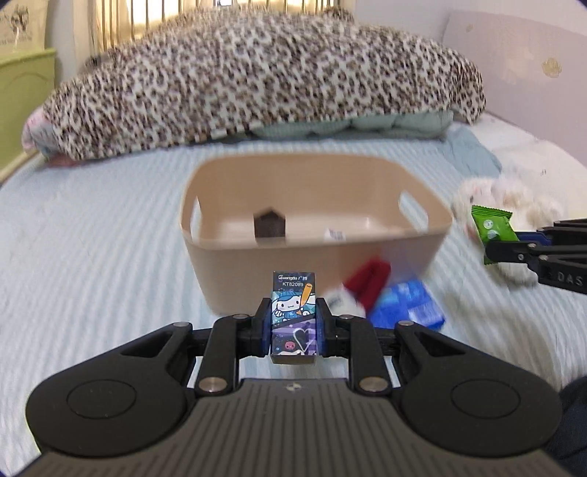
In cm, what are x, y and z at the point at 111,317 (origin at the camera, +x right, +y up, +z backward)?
(-22.6, -9.7, -27.3)

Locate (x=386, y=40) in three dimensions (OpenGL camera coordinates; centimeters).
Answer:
(26.6, 57.6, -60.6)

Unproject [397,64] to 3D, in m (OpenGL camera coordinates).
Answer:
(0.292, 0.495, -0.623)

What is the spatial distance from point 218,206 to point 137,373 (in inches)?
13.91

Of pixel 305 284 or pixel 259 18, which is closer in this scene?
pixel 305 284

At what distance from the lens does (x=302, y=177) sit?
40.6cm

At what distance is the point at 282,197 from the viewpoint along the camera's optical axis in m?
0.417

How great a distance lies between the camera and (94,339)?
24.5cm

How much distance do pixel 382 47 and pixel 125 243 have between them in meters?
0.782

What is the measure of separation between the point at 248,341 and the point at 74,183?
72.7cm

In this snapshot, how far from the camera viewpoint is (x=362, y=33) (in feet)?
2.015

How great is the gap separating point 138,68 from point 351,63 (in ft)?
1.928

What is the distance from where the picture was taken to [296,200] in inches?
16.67

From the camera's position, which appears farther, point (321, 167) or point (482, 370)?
point (321, 167)

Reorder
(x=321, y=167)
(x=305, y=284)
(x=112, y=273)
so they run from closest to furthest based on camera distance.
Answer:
(x=305, y=284) → (x=112, y=273) → (x=321, y=167)

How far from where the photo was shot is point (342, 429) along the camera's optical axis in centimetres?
4.6

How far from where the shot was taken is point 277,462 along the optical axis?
3.7cm

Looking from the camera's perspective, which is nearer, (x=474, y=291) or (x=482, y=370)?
(x=482, y=370)

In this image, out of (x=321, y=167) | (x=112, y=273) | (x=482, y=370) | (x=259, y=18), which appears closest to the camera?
(x=482, y=370)

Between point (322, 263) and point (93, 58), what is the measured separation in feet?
5.236

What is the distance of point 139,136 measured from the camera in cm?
61.6

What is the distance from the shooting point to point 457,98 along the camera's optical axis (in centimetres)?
73.2

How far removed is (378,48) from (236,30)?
39.4cm
